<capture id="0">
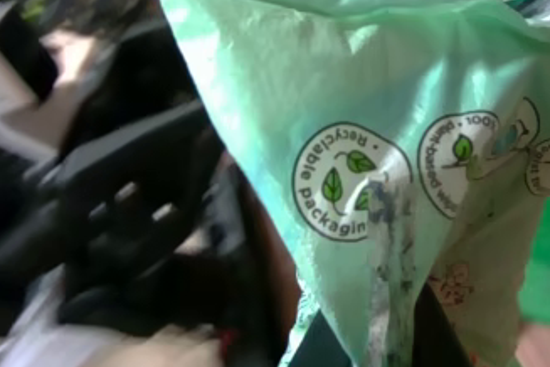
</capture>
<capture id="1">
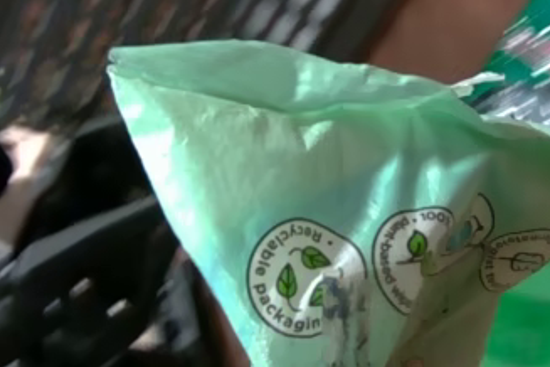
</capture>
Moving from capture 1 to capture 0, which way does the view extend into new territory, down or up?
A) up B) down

B

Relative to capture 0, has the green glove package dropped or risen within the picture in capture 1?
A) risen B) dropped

B

